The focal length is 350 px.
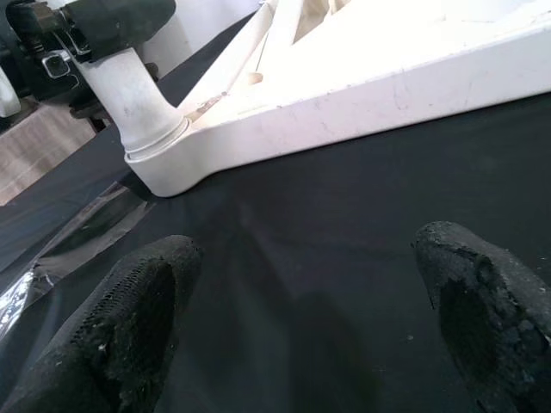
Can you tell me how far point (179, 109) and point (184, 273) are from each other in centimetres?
22.0

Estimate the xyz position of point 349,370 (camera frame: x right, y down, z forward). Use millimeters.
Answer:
(26, 59, 123)

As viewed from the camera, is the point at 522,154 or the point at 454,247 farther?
the point at 522,154

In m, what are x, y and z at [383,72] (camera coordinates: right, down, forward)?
(0.061, -0.074, 0.197)

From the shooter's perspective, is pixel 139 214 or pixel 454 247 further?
pixel 139 214

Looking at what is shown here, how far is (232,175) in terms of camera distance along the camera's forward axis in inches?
10.15

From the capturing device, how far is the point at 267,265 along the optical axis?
0.577ft

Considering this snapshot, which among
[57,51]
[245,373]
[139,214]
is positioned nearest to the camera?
[245,373]

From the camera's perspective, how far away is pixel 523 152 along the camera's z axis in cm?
16.8

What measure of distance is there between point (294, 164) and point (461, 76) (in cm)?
10.8

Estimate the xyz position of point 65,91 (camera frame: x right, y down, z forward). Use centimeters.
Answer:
(-11.9, -6.3, 19.7)

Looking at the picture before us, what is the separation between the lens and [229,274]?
0.589 ft

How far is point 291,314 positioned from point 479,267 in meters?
0.09

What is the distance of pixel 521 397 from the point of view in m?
0.06

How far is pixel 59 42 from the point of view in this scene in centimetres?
18.5

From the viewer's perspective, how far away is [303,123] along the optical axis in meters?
0.23

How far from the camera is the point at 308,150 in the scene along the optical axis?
243 millimetres

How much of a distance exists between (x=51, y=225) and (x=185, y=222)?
161 mm

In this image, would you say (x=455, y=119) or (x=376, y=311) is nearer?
(x=376, y=311)

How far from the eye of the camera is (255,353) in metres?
0.14

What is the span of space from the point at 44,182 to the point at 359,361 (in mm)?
438

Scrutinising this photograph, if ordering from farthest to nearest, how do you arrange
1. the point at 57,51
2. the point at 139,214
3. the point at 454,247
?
1. the point at 139,214
2. the point at 57,51
3. the point at 454,247

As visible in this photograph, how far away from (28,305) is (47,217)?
5.38 inches
